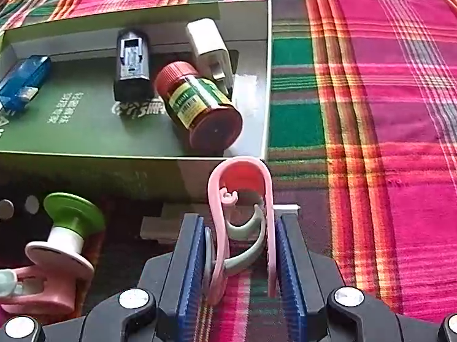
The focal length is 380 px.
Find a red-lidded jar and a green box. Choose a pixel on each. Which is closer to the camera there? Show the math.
Red-lidded jar: pixel (195, 103), depth ≈ 19.3 cm
Green box: pixel (76, 138), depth ≈ 23.0 cm
Compare the depths: 19.3 < 23.0
Answer: red-lidded jar
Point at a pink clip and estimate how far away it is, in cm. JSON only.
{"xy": [236, 174], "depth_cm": 12.8}
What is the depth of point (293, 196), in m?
0.19
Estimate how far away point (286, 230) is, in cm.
10.8
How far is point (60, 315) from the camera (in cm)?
14.8
